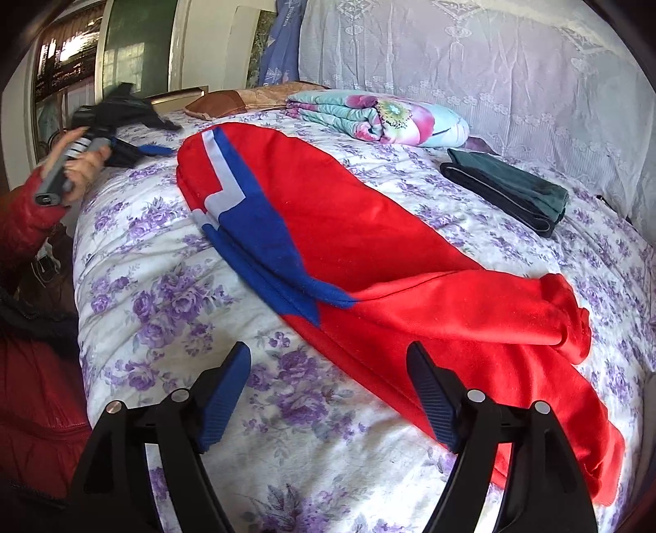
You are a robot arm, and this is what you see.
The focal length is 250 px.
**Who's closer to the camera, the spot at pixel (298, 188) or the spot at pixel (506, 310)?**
spot at pixel (506, 310)

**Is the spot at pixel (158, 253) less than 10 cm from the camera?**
No

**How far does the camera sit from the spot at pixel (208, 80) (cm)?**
114

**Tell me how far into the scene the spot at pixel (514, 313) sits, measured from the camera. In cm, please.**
14

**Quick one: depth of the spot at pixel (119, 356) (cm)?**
10

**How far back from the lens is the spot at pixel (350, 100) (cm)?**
50

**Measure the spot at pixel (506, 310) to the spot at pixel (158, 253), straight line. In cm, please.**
26

